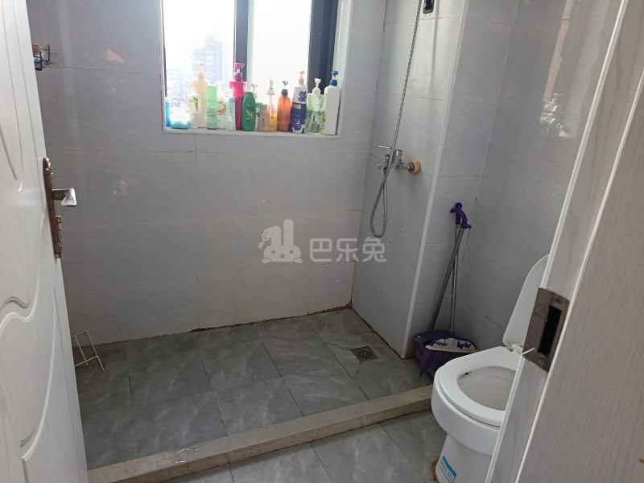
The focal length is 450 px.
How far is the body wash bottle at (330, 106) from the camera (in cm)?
214.7
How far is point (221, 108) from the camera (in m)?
1.969
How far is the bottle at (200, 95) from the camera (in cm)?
196.2
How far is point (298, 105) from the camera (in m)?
2.047
